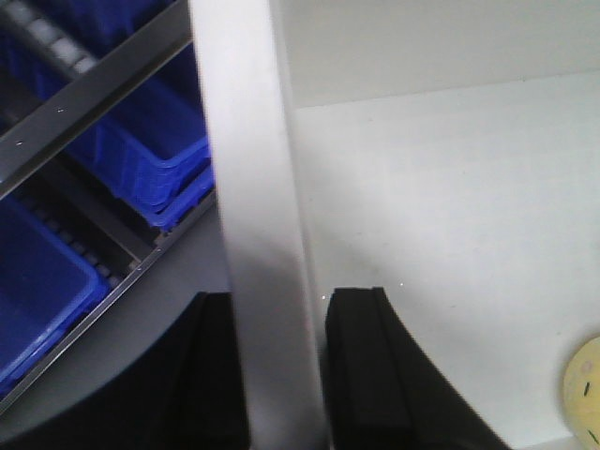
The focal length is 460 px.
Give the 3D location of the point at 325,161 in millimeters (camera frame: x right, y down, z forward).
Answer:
(25, -28, 298)

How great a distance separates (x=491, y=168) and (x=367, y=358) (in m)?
0.267

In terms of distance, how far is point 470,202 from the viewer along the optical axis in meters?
0.309

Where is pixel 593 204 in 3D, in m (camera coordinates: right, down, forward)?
(0.219, 0.000, 0.333)

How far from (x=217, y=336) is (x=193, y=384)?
0.042ft

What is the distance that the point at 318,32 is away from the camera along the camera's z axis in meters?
0.200

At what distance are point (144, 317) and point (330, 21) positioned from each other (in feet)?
3.607

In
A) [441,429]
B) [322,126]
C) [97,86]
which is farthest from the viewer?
[97,86]

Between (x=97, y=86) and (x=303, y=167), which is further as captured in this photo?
(x=97, y=86)

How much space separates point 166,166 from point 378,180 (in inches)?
17.54

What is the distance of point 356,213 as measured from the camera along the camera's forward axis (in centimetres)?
29.9

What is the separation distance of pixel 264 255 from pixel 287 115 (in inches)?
1.13

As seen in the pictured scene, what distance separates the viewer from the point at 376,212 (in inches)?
11.77

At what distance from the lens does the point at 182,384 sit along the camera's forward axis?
75 millimetres

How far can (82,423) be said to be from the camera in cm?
6.3

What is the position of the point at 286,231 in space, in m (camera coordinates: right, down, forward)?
(0.000, 0.005, 0.090)

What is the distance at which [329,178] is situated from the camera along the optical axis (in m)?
0.299

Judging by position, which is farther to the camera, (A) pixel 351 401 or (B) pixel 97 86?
(B) pixel 97 86

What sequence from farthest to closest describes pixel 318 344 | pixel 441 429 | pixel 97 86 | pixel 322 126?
pixel 97 86 > pixel 322 126 > pixel 318 344 > pixel 441 429

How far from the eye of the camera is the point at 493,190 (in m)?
0.312

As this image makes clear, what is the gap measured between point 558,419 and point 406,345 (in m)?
0.306

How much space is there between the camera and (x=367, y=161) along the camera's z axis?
29.6cm

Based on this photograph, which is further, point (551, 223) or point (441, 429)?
point (551, 223)
